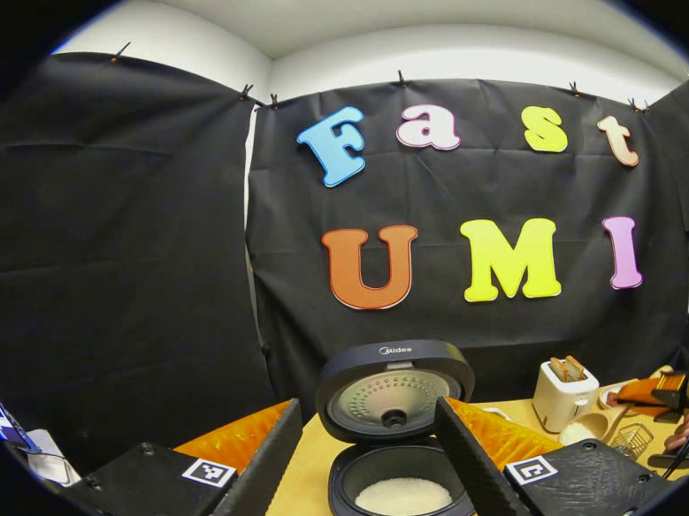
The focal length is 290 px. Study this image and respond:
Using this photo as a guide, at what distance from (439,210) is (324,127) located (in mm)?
559

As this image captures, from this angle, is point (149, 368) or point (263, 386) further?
point (263, 386)

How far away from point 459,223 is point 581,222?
1.519 feet

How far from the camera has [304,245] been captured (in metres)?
0.964

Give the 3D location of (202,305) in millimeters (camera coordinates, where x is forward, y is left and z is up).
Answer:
(803, 455, -158)

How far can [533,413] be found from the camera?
0.524 metres

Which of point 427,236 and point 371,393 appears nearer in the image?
point 371,393

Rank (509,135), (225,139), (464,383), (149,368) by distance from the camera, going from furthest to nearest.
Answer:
1. (225,139)
2. (509,135)
3. (149,368)
4. (464,383)

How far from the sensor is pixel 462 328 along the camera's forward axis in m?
0.791

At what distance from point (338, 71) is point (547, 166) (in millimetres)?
1031

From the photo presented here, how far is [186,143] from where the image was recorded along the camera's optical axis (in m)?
0.765

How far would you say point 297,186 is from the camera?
0.989 meters

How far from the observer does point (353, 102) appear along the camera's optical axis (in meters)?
0.951

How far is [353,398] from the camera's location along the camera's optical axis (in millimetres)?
336

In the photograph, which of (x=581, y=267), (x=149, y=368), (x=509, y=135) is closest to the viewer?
(x=149, y=368)

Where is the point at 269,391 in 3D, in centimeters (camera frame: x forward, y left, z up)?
(96.0, 30.8, -58.2)

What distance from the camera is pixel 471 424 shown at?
3.84 inches

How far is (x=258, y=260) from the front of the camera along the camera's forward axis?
98.7 centimetres

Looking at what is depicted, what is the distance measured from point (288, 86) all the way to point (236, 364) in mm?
1393

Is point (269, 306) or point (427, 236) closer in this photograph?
point (427, 236)

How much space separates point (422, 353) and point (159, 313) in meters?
0.734

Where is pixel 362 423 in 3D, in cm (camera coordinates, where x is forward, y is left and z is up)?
(36.4, -2.1, -28.8)

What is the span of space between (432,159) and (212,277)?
84.8 cm
